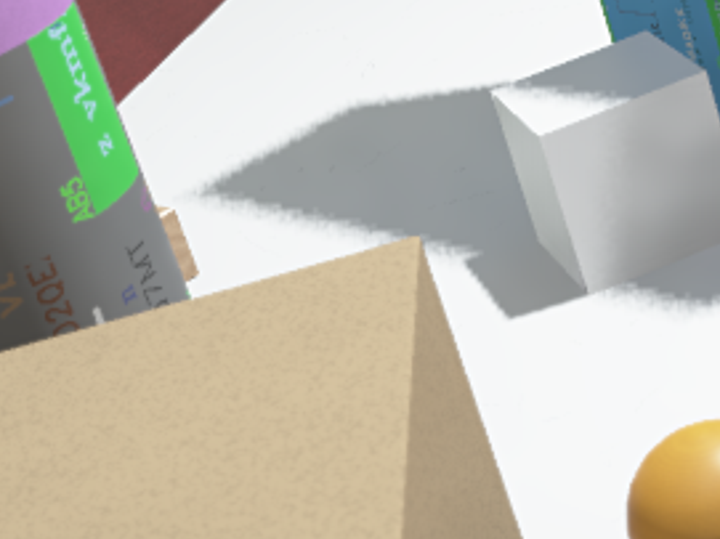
<question>What's the distance between pixel (442, 484) and the block near (623, 160)?
1) 24.9 centimetres
2) 48.1 centimetres</question>
<answer>1)</answer>
<question>what is distance of the block near (623, 160) to the camera
1) 65.4 centimetres
2) 38.9 centimetres</question>
<answer>1)</answer>
<question>Can you tell how far pixel (617, 150) is from the camera?
1) 214.8 centimetres
2) 65.3 centimetres
3) 97.1 centimetres
4) 144.4 centimetres</question>
<answer>2)</answer>
